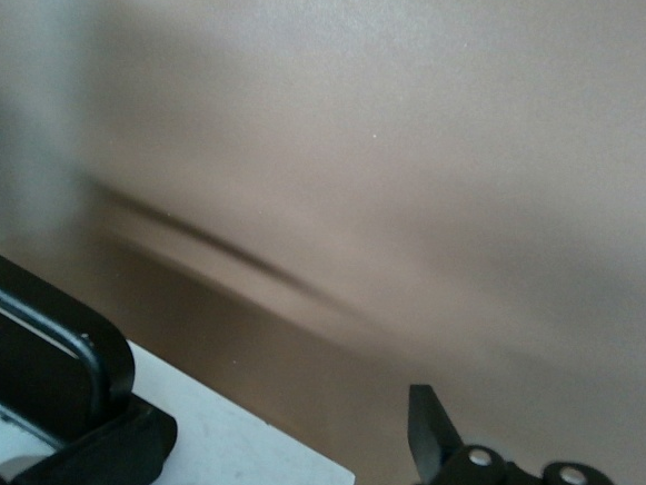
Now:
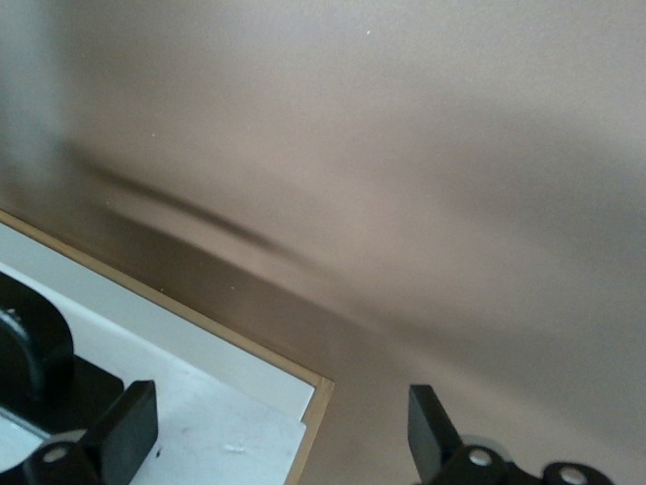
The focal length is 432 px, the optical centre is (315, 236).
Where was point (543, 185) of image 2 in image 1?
[531, 278]
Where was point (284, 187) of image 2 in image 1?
[290, 270]
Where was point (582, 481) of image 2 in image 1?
on the gripper
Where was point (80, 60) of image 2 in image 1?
[104, 146]
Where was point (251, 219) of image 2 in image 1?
[258, 298]
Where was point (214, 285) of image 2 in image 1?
[216, 360]
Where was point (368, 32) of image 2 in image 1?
[374, 139]
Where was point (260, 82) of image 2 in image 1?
[273, 175]
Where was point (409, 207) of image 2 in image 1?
[409, 293]
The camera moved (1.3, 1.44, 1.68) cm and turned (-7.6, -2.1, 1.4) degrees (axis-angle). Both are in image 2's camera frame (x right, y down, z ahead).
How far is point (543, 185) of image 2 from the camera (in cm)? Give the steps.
In image 1: (531, 278)
Lens distortion: small
Without the rotation = (531, 278) rotated by (7.6, 2.1, -1.4) degrees = (551, 215)
Disparity in y = 215 − 185 = 30 px
Pixels from centre = 215 − 236 = -21 px
Depth = (focal length × move down − pixels from centre × move ahead) ÷ disparity = (432 × 1.44 − (-21) × 1.68) ÷ 30 = (622.08 − (-35.28)) ÷ 30 = 657.36 ÷ 30 = 21.9 cm
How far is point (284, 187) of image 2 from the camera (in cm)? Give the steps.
In image 1: (290, 270)
Lens distortion: small
Without the rotation = (290, 270) rotated by (7.6, 2.1, -1.4) degrees = (306, 213)
Disparity in y = 213 − 187 = 26 px
Pixels from centre = 213 − 236 = -23 px
Depth = (focal length × move down − pixels from centre × move ahead) ÷ disparity = (432 × 1.44 − (-23) × 1.68) ÷ 26 = (622.08 − (-38.64)) ÷ 26 = 660.72 ÷ 26 = 25.4 cm
